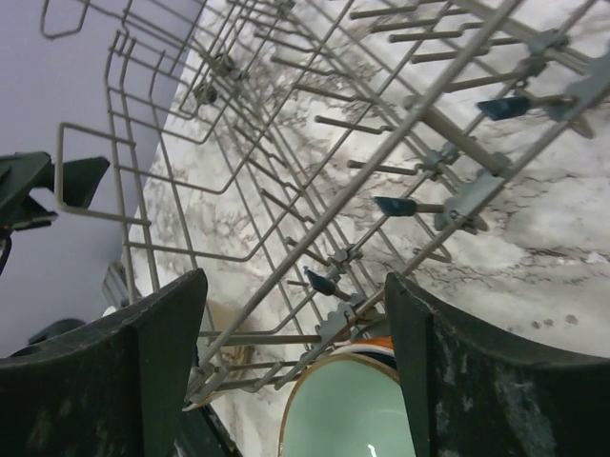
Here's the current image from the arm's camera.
The sideways correction needed to align the end effector with the lime green bowl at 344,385 is 0.024 meters right.
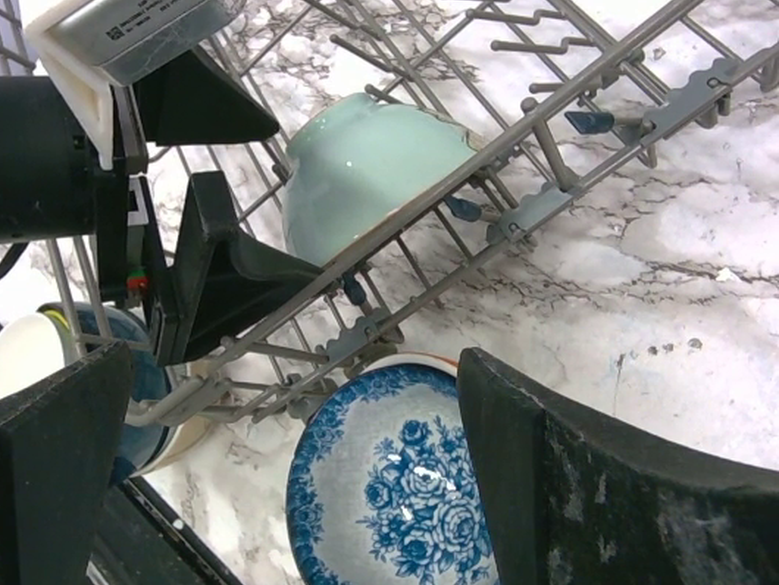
The sideways correction needed to align the end effector with the blue-patterned white bowl at 388,532 is 0.044 meters right.
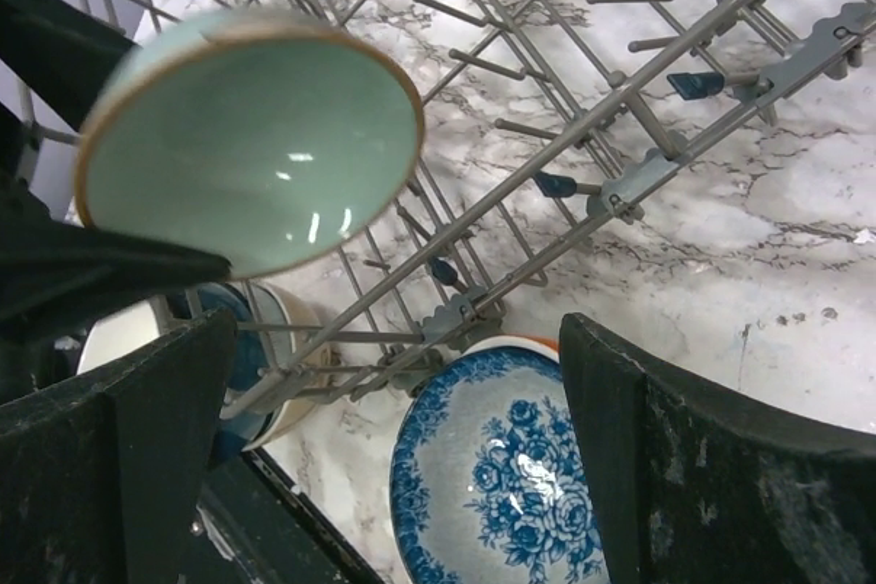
The sideways correction needed to align the end effector with the blue-patterned white bowl at 493,517 is 0.044 meters right.
